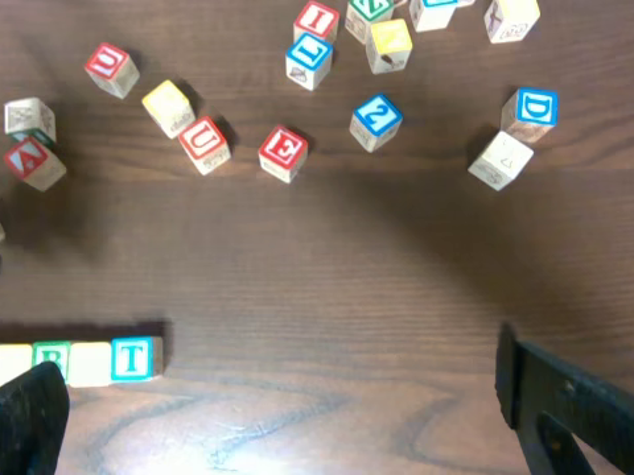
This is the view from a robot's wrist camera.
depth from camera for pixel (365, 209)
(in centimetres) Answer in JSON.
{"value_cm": 36.6}
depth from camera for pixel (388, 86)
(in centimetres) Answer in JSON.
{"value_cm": 39.5}
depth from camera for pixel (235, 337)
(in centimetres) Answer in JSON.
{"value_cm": 33.5}
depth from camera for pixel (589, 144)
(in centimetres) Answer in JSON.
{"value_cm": 39.2}
